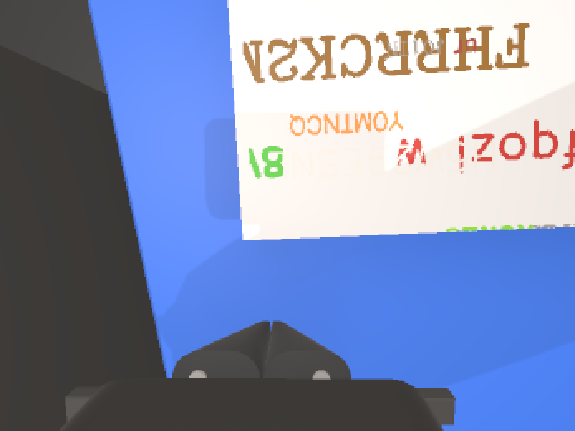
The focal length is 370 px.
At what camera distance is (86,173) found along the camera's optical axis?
76.2 cm

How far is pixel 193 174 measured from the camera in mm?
163

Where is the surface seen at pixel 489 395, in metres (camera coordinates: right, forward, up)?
(0.092, 0.163, -0.082)

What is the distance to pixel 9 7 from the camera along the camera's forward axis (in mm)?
900

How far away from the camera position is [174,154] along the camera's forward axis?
0.16m

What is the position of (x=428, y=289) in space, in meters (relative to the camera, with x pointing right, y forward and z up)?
(0.062, 0.161, -0.033)

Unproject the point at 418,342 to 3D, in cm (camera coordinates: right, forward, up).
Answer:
(5.9, 16.3, -5.7)

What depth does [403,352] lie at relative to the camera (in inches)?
6.45

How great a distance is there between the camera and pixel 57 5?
0.89 m

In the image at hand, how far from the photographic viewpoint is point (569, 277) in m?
0.16

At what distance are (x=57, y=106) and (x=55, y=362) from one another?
0.46 meters

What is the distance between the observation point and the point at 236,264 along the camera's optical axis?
165mm

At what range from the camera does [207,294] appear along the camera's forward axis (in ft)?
0.55

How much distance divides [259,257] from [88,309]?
65.5 cm
